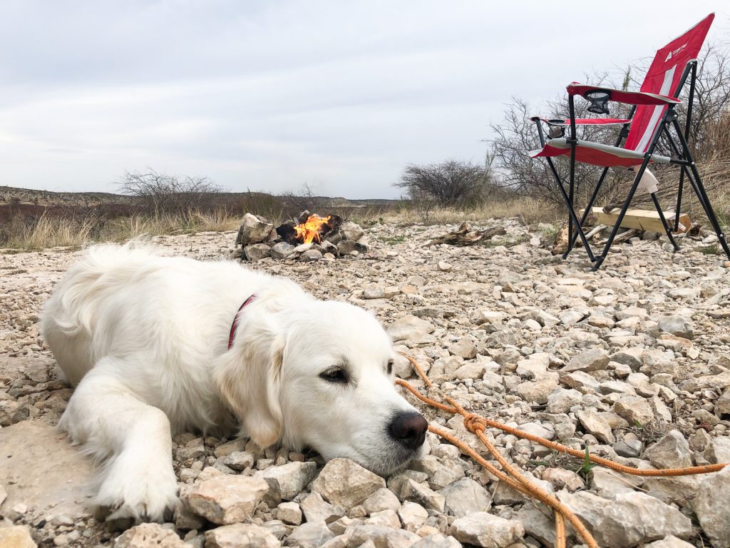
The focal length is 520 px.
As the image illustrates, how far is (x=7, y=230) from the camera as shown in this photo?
1090cm

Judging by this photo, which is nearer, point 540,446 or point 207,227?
point 540,446

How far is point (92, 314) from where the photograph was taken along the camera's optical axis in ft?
8.20

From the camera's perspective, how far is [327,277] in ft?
17.2

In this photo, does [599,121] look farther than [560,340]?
Yes

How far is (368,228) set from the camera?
10297mm

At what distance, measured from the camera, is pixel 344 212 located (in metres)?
13.7

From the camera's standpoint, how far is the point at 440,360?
2.74 m

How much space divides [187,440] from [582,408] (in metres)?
1.57

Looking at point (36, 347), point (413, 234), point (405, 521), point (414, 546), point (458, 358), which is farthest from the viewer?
point (413, 234)

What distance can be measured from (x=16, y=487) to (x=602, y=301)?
3.47m

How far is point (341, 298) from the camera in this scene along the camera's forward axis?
4.29 m

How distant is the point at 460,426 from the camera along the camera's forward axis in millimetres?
2082

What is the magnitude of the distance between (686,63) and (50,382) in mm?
5837

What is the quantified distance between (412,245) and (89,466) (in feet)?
19.6

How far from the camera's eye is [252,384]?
1940 mm

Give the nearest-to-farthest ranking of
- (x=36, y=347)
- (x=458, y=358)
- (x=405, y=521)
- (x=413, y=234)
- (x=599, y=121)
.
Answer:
(x=405, y=521)
(x=458, y=358)
(x=36, y=347)
(x=599, y=121)
(x=413, y=234)

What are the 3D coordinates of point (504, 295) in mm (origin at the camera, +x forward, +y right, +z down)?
(4086, 1094, 165)

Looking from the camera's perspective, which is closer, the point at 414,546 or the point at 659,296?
the point at 414,546

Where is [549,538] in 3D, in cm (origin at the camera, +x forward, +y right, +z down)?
(133, 47, 68)

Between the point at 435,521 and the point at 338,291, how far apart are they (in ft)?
10.5

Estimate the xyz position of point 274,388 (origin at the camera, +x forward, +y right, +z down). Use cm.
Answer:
(192, -33, 42)

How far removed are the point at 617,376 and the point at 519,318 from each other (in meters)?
1.08
